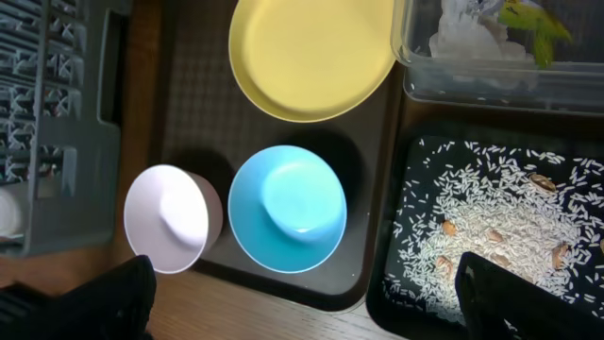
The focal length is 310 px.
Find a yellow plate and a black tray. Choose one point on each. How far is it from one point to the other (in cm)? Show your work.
Yellow plate: at (311, 55), depth: about 32.5 cm
Black tray: at (214, 130), depth: about 36.8 cm
Gap across the image: about 13.7 cm
Depth gap = 36.8 - 32.5 = 4.3 cm
Straight-line distance = sqrt(gap across the image^2 + depth gap^2) = sqrt(13.7^2 + 4.3^2) = 14.4 cm
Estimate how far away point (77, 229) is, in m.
0.38
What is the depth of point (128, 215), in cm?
35.9
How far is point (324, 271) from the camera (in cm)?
31.9
